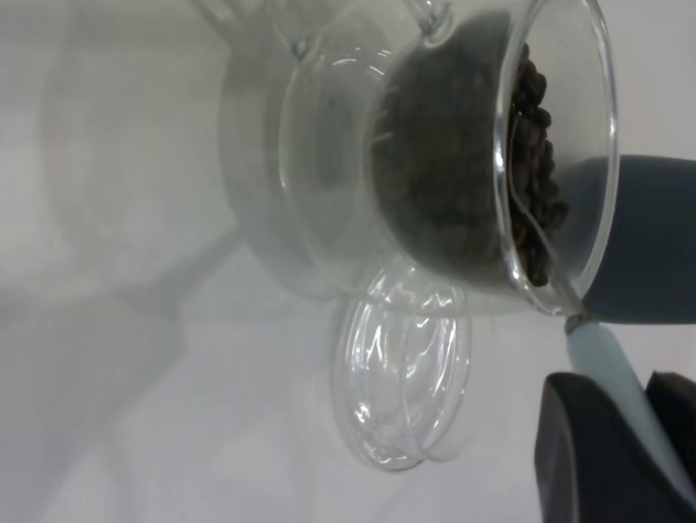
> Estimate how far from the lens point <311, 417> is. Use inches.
I'd say 9.4in.
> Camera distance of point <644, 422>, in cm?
Depth: 10.7cm.
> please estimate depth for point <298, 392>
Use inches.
It's roughly 9.1in from the lens.
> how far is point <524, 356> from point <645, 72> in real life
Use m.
It comes to 0.284m.
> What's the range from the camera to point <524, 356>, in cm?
About 38.8cm.
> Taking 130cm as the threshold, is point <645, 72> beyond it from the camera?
no
